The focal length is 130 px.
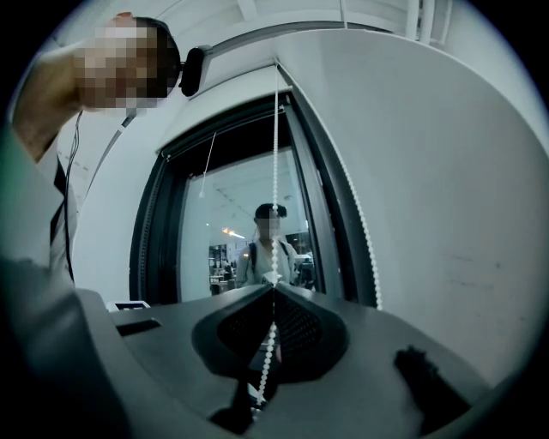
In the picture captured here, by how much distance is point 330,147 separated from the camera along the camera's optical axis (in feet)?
0.870

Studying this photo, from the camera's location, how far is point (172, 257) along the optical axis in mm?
520

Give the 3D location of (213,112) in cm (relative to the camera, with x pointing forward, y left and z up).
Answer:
(45.6, 28.5, 49.0)

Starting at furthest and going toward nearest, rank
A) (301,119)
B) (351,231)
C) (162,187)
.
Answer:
(162,187) > (301,119) > (351,231)

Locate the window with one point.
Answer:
[232,222]

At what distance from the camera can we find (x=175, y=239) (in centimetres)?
55.1

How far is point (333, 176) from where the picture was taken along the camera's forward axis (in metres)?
0.244

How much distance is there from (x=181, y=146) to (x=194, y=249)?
512 millimetres

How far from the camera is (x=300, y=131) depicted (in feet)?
1.160

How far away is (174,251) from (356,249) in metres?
0.727

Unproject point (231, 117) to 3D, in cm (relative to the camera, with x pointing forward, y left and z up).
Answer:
(45.0, 18.9, 43.4)

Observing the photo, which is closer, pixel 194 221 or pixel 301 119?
pixel 301 119

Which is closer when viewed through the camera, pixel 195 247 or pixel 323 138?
pixel 323 138

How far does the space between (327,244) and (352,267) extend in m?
0.068

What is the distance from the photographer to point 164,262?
471 millimetres

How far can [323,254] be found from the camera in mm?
244

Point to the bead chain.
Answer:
(275, 154)

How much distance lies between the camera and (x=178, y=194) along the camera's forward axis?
60.4cm

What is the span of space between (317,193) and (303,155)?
0.122 meters
